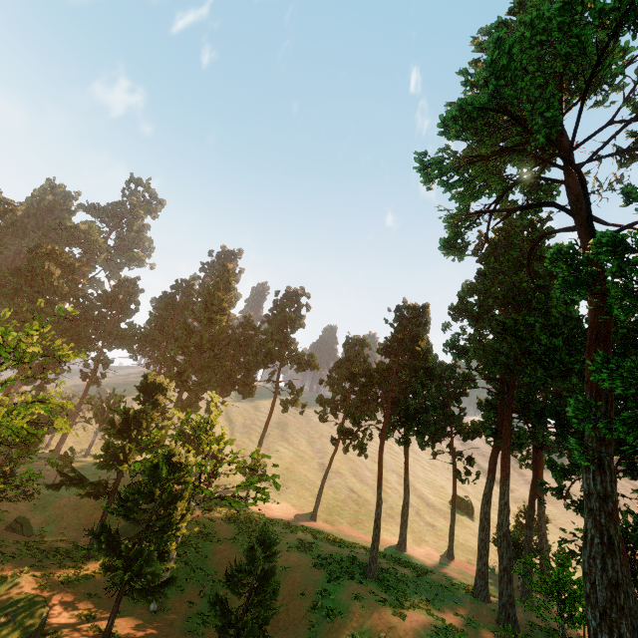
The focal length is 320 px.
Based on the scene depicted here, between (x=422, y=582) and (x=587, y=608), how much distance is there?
15851 mm

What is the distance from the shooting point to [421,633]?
18.1 m

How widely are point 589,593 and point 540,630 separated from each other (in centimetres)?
1499

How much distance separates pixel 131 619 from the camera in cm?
1716

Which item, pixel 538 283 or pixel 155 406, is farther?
pixel 155 406

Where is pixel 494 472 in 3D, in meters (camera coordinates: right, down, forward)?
(16.21, 14.10, 29.39)

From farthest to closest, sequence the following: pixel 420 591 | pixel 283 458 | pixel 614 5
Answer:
pixel 283 458, pixel 420 591, pixel 614 5

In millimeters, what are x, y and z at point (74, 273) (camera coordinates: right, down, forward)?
(-40925, -7585, 53344)

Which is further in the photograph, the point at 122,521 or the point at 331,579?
the point at 122,521

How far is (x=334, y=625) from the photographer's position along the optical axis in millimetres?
18547

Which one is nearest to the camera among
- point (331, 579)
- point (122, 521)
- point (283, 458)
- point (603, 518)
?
point (603, 518)

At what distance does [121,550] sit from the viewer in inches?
577

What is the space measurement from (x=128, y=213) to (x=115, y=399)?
45313 millimetres

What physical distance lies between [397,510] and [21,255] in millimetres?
88415

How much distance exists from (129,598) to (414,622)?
17.0m

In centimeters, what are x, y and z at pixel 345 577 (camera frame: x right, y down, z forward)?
(186, 1823, 2248)

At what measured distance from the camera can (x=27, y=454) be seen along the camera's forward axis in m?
21.0

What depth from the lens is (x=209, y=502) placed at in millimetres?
32656

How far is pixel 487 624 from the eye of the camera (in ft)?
71.7

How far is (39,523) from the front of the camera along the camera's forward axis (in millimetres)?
27688

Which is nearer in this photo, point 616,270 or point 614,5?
point 616,270

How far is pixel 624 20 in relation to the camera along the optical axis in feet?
52.7

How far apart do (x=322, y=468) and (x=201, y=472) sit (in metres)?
42.3
